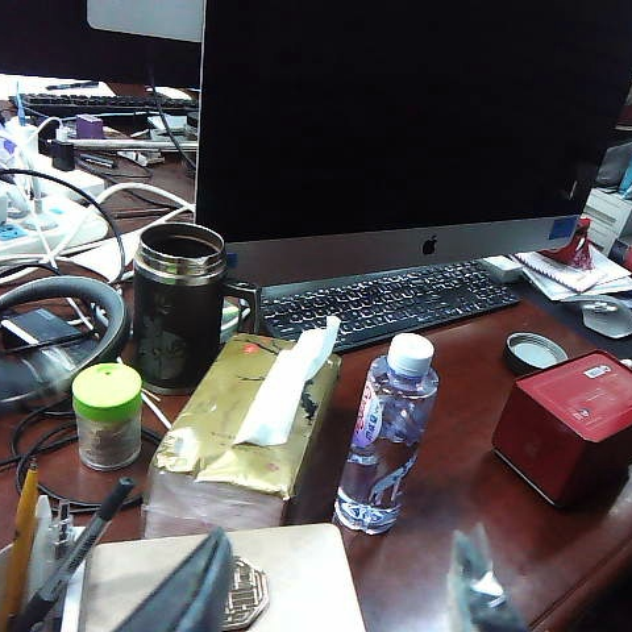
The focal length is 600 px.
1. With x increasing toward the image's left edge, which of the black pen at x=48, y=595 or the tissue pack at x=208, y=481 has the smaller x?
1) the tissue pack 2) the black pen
1) the tissue pack
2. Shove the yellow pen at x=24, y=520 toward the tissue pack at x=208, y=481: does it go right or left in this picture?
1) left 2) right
2) right
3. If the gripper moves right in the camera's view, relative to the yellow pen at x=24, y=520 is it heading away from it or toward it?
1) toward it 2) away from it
2) away from it
